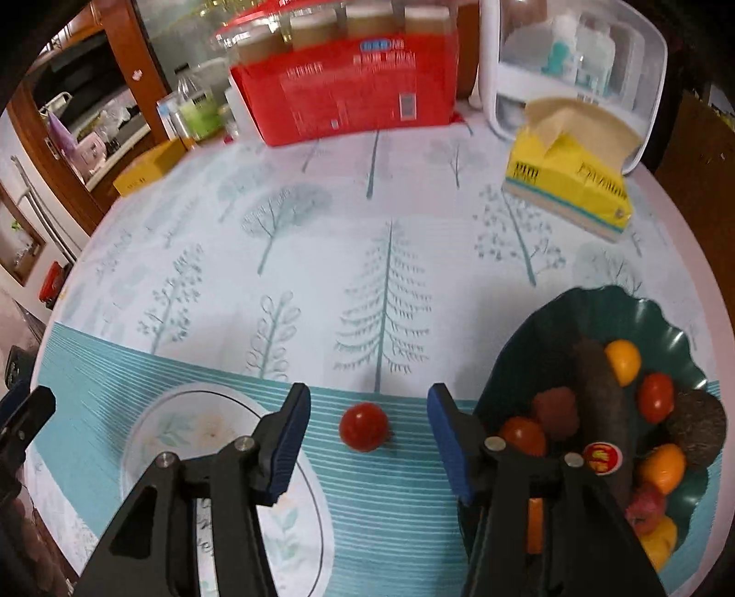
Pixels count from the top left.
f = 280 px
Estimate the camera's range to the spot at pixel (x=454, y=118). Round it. About 33 cm.
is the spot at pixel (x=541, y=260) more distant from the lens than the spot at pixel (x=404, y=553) Yes.
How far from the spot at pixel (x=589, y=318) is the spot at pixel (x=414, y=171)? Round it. About 22 cm.
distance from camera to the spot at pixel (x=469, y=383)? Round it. About 16 cm.
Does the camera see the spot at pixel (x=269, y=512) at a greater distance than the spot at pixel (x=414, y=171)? No.
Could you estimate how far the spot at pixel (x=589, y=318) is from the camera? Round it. About 15 cm.
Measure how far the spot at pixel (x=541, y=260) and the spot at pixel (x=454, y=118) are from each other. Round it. About 28 cm.
